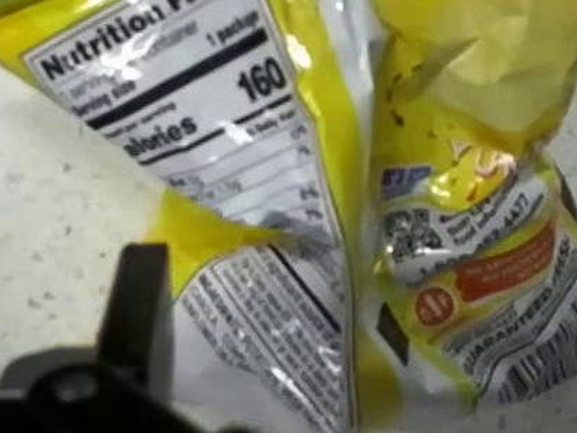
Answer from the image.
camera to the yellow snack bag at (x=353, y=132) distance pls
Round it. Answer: Depth: 7 inches.
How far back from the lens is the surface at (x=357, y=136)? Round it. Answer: About 7 inches.
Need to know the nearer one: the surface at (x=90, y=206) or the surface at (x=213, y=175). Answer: I'd say the surface at (x=213, y=175).
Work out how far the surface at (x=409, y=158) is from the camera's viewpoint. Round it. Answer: Looks like 7 inches.
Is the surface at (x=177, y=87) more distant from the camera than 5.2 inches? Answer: yes
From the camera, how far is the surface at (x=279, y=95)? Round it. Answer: Its depth is about 7 inches.
